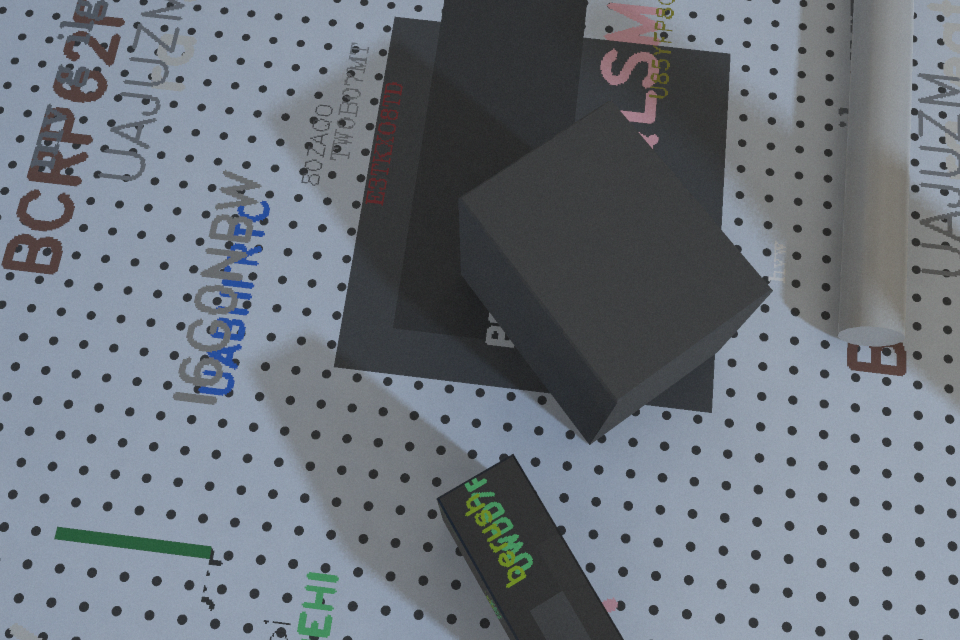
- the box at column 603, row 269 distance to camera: 32.3 centimeters
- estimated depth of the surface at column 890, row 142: 39.7 centimeters
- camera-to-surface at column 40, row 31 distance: 43.9 centimeters
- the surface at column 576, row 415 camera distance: 37.2 centimeters
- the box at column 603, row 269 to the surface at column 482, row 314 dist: 8.8 centimeters
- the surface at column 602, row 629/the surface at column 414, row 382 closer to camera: the surface at column 602, row 629
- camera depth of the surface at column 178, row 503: 37.6 centimeters
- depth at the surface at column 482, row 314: 40.0 centimeters
